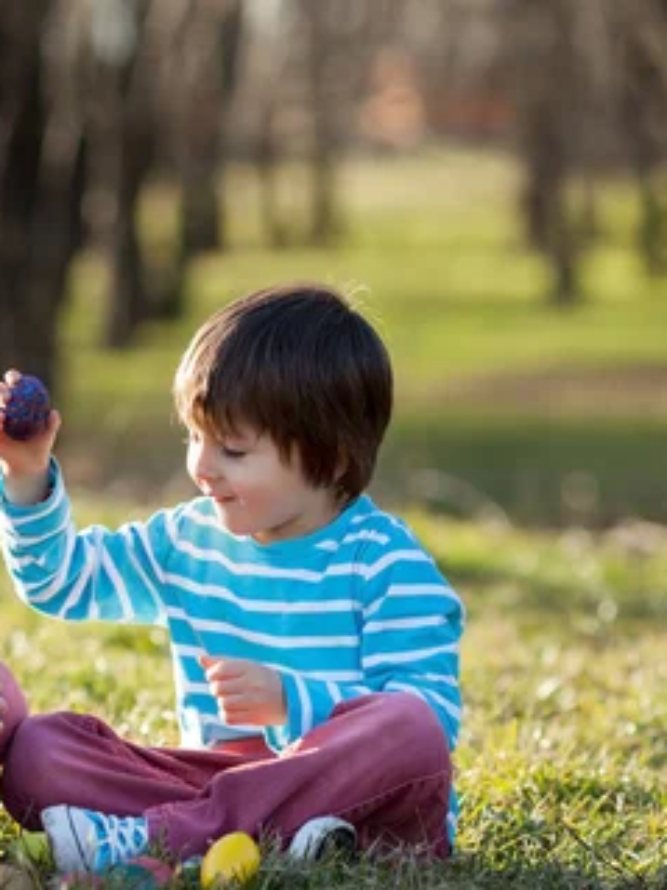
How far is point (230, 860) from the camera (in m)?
3.197
